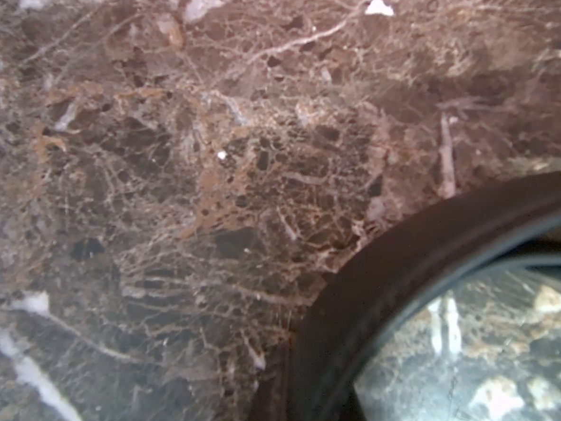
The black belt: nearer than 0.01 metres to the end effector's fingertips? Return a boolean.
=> False
